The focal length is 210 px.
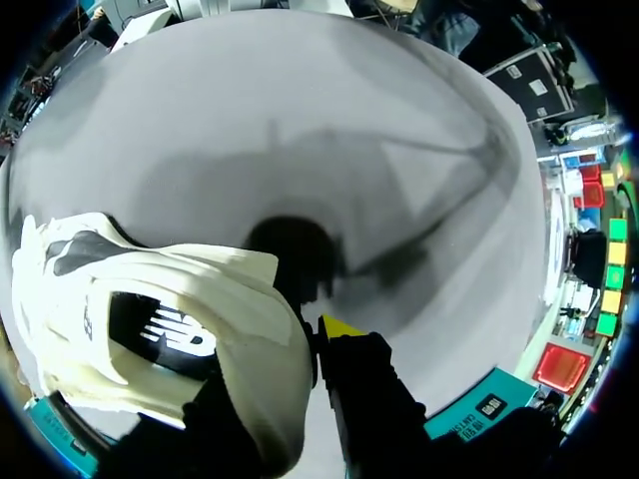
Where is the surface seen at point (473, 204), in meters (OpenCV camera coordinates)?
(0.198, -0.043, 0.202)

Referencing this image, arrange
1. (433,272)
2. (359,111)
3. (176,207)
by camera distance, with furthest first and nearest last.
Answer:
(433,272) > (359,111) > (176,207)

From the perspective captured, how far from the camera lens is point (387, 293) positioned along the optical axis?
17.7 cm

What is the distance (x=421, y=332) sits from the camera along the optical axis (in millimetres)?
190

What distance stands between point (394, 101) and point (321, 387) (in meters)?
0.30

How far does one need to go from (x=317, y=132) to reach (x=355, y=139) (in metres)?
0.03

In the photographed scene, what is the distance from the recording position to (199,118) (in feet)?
0.44

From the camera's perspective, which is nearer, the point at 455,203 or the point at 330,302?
the point at 330,302

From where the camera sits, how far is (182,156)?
13.4cm

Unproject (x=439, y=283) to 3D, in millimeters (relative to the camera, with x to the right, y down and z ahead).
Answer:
(135, 48, 192)

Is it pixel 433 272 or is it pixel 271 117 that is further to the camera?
pixel 433 272

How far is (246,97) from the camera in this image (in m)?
0.14

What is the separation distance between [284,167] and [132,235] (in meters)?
0.14

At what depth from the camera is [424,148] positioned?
181 mm

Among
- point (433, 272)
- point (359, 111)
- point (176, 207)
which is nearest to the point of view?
point (176, 207)

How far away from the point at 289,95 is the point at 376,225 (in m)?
0.14

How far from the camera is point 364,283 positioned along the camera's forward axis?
0.17 m

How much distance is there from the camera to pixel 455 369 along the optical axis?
216mm

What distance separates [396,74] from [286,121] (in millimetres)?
152

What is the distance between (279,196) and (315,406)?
207mm

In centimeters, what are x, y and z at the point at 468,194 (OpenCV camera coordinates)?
(18.8, -5.4, 19.9)

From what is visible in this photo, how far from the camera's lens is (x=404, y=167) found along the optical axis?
0.18 meters
